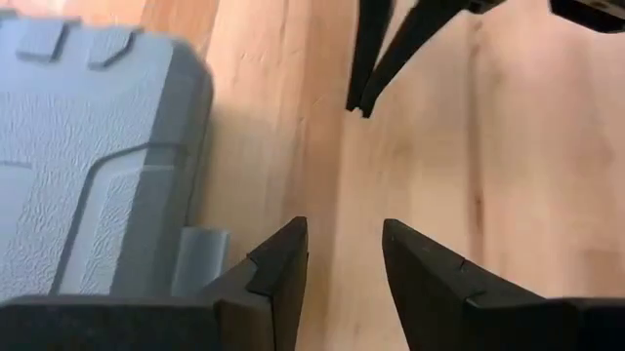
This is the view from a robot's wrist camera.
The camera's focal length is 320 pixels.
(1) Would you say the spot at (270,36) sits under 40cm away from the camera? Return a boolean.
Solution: True
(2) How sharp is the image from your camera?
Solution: The image is somewhat soft and blurry, especially toward the right side of the wooden surface.
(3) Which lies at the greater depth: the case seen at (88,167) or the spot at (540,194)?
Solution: The spot at (540,194).
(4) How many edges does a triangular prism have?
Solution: Nine edges
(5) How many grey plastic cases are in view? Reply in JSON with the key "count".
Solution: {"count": 1}
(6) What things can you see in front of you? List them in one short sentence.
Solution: I can see a grey plastic case, a wooden surface, my black gripper fingers at the bottom, and black pointed parts at the top.
